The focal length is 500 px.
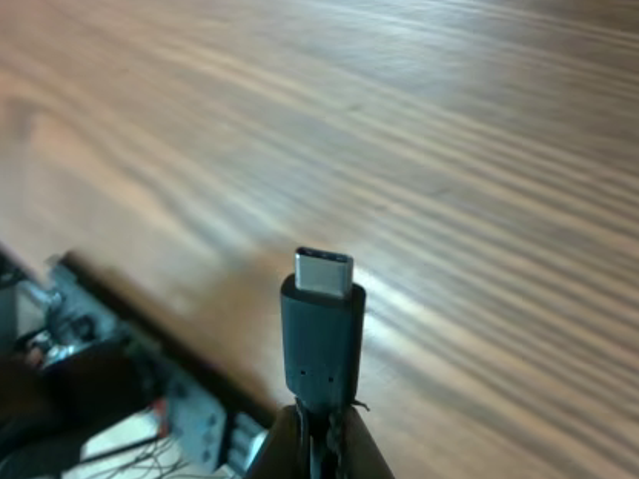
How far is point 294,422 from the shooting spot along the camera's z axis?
0.082 meters

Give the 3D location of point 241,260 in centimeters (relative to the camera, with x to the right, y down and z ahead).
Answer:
(-5.1, 1.4, 33.1)

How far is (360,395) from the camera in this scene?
0.296 m

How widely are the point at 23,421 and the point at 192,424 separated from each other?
10.9cm

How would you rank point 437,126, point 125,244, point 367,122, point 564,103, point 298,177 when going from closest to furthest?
point 564,103
point 437,126
point 367,122
point 298,177
point 125,244

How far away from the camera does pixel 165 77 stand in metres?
0.335

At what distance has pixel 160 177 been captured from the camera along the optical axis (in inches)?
14.23

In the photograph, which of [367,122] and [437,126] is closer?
[437,126]

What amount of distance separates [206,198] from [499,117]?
7.80 inches

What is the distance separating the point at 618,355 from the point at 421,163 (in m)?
0.120

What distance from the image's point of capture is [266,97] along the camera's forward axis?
0.945 feet

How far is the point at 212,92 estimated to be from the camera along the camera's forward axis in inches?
12.30

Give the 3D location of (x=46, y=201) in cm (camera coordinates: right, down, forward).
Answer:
(-25.9, -3.6, 47.3)

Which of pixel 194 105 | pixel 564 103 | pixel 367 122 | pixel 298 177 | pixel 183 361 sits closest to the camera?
pixel 564 103

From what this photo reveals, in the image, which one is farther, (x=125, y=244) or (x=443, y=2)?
(x=125, y=244)

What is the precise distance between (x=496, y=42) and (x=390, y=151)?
0.223 ft

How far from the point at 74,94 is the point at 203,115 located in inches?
6.04

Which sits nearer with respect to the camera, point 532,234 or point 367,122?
point 532,234

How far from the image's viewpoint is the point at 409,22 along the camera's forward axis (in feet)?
0.753

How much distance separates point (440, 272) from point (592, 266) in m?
0.068

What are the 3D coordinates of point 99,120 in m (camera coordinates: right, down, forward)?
(-0.173, -0.093, 0.391)

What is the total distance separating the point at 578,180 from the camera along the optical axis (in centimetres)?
20.2

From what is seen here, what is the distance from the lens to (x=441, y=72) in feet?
0.741
